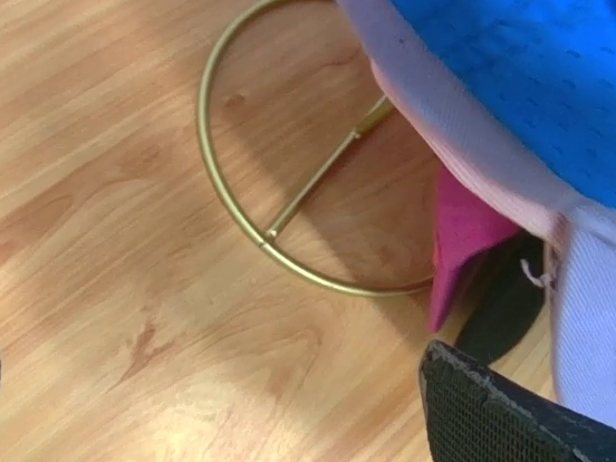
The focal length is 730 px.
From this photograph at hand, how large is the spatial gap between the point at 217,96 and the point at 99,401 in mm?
134

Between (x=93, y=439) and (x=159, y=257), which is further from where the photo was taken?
(x=159, y=257)

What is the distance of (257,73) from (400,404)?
0.15 m

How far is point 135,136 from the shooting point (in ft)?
0.93

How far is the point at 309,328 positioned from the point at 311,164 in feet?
0.23

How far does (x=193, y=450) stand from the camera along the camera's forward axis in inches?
10.12

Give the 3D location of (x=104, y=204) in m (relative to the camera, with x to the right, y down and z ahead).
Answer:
(-0.078, -0.010, 0.270)

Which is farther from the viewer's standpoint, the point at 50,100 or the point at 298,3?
the point at 298,3

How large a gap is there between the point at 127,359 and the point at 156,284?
31 millimetres

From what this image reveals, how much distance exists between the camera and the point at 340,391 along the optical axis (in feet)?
0.94

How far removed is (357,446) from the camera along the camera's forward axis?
284 millimetres

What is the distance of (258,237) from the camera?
0.957 feet

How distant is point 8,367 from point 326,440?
0.12 metres

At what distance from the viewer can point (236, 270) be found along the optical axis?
0.933ft

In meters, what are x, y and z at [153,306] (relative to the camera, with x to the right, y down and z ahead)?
(-0.058, 0.028, 0.266)

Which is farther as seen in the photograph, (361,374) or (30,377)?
(361,374)

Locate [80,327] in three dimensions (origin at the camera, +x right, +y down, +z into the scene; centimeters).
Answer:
(-8.3, 3.5, 25.3)

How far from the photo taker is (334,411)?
0.28m

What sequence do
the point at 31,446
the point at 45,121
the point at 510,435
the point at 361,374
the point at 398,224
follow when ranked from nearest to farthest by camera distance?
the point at 510,435, the point at 31,446, the point at 45,121, the point at 361,374, the point at 398,224

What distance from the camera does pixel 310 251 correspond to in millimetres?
300

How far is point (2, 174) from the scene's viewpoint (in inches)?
10.14

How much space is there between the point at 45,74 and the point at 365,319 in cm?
16.1

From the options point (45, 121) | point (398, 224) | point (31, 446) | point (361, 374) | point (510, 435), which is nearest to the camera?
point (510, 435)
